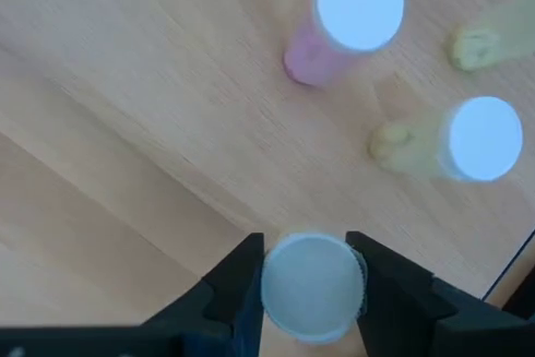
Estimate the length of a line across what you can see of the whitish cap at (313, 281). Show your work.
True size ~ 2.7 cm
Endpoints: (305, 341), (321, 233)
Size in the image = sqrt((321 - 305)**2 + (341 - 233)**2) = 109 px
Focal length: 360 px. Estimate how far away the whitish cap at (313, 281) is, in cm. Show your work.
Distance = focal length * true size / size in the image = 360 * 2.7 / 109 = 8.9 cm
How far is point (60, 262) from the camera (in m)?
0.195
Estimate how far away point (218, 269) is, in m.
0.080
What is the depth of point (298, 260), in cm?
8.9
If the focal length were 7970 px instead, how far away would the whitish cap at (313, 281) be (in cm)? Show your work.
Distance = focal length * true size / size in the image = 7970 * 2.7 / 109 = 197.4 cm
